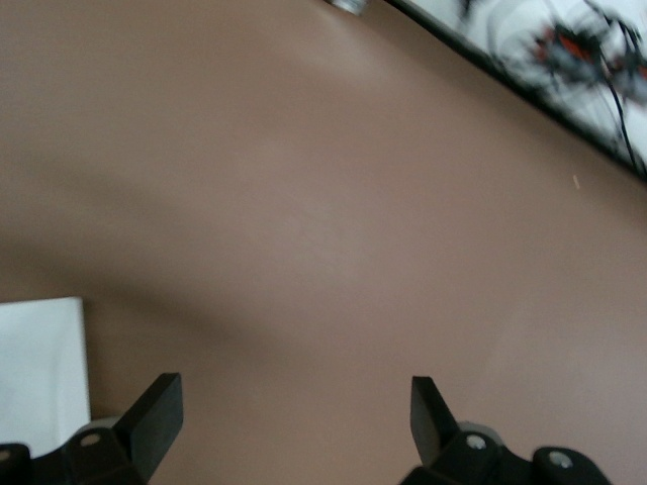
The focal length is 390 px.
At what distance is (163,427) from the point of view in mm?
133

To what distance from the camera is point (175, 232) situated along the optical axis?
0.46 meters

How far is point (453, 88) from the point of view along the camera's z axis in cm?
53.0

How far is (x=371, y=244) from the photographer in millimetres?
509

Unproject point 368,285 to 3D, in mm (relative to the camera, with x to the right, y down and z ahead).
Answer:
(55, 54, 508)

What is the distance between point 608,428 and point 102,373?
0.70 meters

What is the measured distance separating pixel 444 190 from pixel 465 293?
0.471ft

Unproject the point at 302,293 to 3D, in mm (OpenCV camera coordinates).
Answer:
(-29, 62, 492)

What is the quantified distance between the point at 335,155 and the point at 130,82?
0.840 ft

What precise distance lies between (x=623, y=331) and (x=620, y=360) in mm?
43

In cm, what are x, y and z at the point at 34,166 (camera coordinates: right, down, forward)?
(-32.7, -8.8, 43.5)

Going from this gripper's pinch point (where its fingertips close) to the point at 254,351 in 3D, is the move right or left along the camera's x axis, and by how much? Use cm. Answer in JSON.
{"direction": "left", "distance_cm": 7.7}

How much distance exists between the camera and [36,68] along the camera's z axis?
436 millimetres

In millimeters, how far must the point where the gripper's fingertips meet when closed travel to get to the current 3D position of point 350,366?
356

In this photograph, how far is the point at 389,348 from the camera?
514 mm

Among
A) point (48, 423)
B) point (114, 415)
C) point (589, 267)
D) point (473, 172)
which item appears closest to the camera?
point (48, 423)

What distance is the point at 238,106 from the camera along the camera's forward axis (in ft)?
1.56

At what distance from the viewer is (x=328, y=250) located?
0.50 meters

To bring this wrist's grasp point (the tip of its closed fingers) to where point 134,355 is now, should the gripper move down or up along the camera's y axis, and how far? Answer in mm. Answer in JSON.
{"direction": "down", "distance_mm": 70}

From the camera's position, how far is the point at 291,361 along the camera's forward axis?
1.604 ft

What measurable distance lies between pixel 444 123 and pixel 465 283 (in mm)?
219

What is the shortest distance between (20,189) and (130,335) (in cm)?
20.4

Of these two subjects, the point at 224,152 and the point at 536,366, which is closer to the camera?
the point at 224,152

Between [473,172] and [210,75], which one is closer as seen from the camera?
[210,75]

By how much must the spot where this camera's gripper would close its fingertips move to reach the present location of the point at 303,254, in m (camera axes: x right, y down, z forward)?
(-0.017, -0.047, 0.328)

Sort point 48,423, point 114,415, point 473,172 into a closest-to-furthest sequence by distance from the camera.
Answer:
point 48,423, point 114,415, point 473,172

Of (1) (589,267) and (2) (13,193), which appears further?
(1) (589,267)
